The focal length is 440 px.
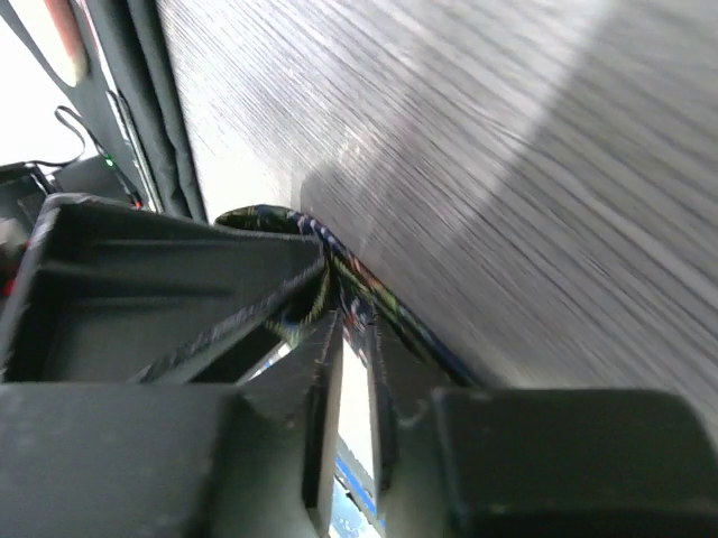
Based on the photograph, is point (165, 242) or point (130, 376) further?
point (165, 242)

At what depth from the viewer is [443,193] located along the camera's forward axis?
0.100m

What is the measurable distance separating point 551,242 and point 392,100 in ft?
0.151

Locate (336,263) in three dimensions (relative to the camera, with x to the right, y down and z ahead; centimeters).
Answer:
(-0.9, -0.2, 15.8)

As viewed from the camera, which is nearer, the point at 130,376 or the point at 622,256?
the point at 622,256

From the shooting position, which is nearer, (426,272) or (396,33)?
(396,33)

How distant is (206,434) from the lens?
0.139 ft

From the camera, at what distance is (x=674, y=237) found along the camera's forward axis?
0.211 ft

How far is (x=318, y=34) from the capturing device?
0.106 meters

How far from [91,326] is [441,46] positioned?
11.1cm

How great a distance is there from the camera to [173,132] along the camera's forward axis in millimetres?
230

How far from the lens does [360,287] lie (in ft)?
0.501

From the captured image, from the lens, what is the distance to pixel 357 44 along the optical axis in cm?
9.7

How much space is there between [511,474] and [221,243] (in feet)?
0.412

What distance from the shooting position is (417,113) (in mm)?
93

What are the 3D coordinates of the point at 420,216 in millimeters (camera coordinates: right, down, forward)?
(15, -13, 111)

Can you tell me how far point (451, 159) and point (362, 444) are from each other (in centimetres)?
22.6
